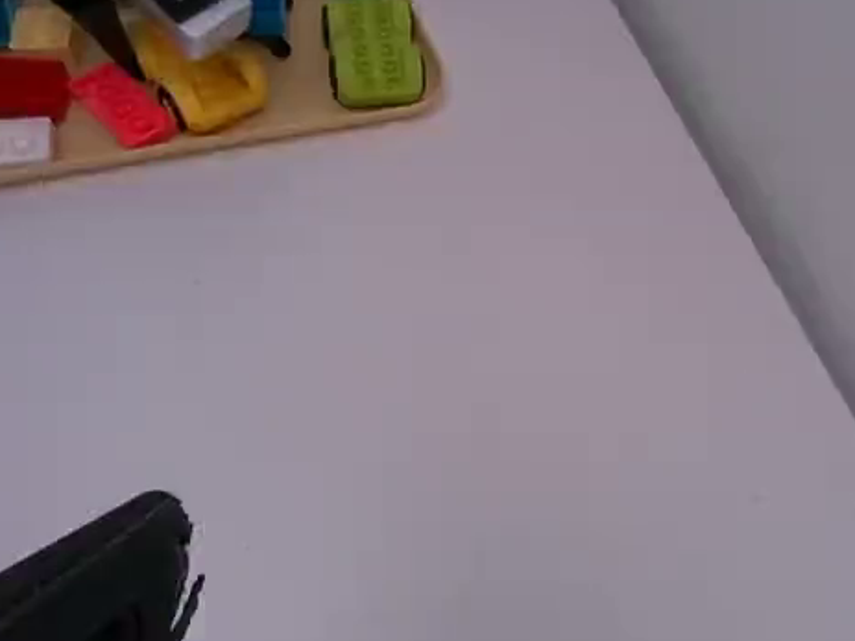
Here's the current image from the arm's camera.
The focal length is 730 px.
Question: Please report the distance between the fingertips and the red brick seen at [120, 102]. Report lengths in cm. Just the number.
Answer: 44.3

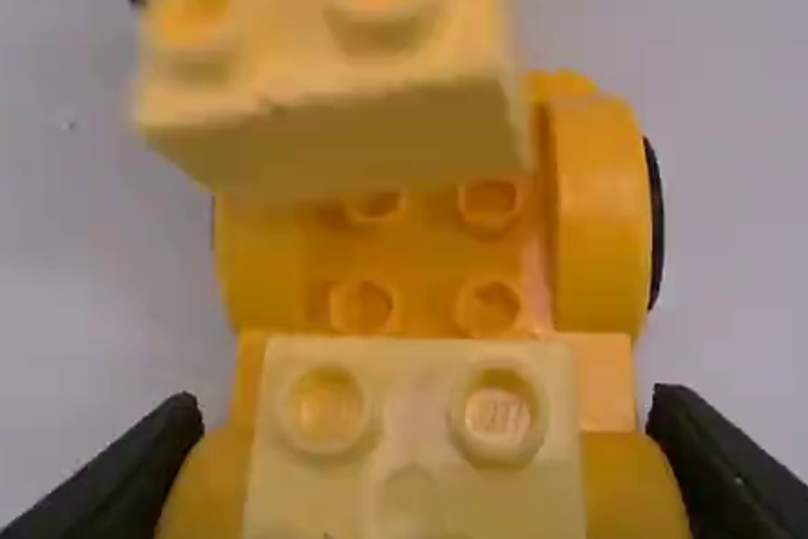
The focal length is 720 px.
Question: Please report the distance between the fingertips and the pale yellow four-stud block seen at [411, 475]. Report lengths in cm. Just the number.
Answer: 2.5

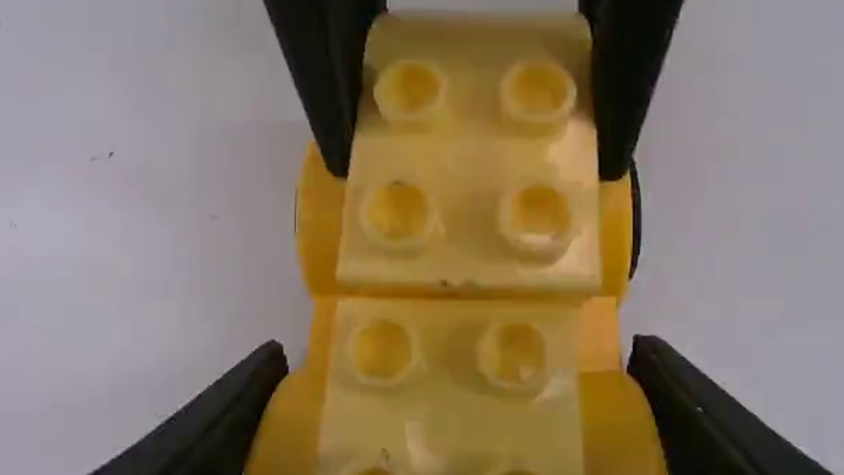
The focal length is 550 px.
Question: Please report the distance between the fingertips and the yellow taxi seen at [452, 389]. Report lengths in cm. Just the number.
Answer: 3.3

